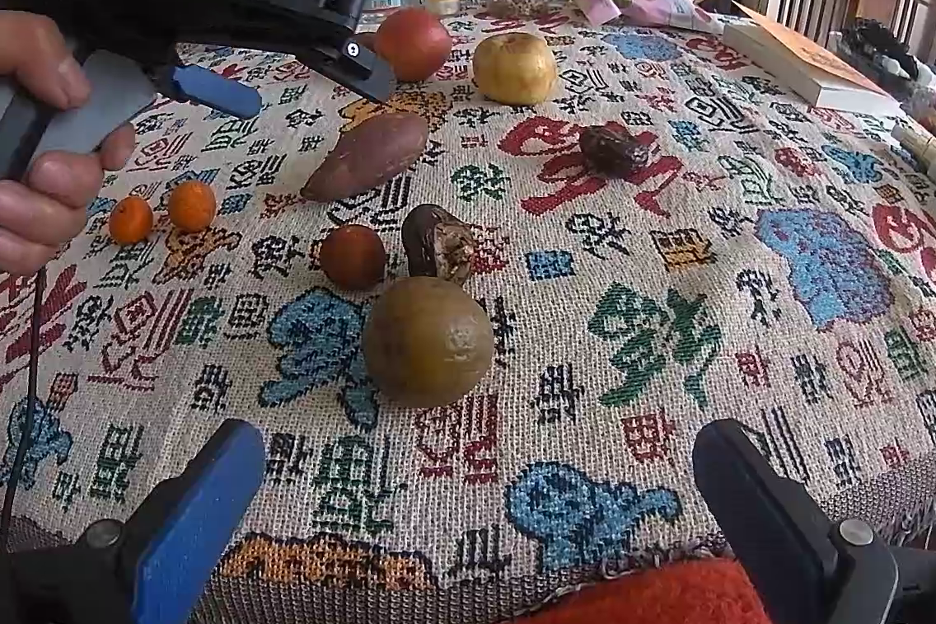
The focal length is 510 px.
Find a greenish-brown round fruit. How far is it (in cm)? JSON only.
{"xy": [428, 344], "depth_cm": 17.0}
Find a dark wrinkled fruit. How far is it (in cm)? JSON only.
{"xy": [612, 150], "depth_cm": 29.4}
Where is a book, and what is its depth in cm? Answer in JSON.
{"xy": [808, 68], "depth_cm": 41.6}
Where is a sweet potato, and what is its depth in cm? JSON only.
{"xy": [387, 143], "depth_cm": 29.5}
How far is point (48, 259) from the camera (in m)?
0.130
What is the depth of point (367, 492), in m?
0.169
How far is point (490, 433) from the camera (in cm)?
18.6
